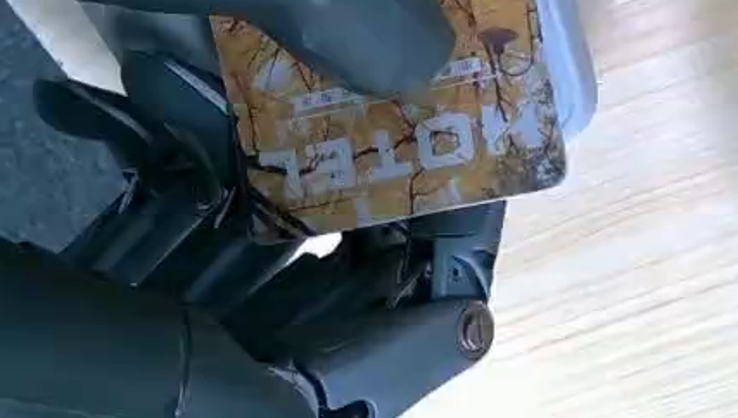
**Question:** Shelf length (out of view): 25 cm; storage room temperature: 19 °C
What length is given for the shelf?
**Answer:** The shelf's length is given as 25 cm.

**Question:** What's the straight distance from the card at 441,145 over to the spot at pixel 737,116? Report lengths in cm. Answer in JSON.
**Answer:** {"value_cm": 15.0}

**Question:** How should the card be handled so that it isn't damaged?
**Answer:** Grip it gently and keep it flat so it doesn't bend or get scratched.

**Question:** Based on this photo, what's the distance between the spot at pixel 434,151 and the spot at pixel 184,225? Report lengths in cm. Answer in JSON.
**Answer:** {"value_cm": 5.0}

**Question:** Is the spot at pixel 643,152 nearer to the camera than the card at 441,145, or the other way round? Answer in JSON.
**Answer:** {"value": "card at 441,145"}

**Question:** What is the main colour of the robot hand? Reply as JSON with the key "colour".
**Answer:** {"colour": "dark grey"}

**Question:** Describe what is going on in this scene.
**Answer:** A dark robot hand is holding a rounded-corner card with a picture of bare branches on an orange-brown background and large pale lettering. Behind the card is a pale bluish item with a rounded edge. A light surface with a wood-like grain is visible on the right.

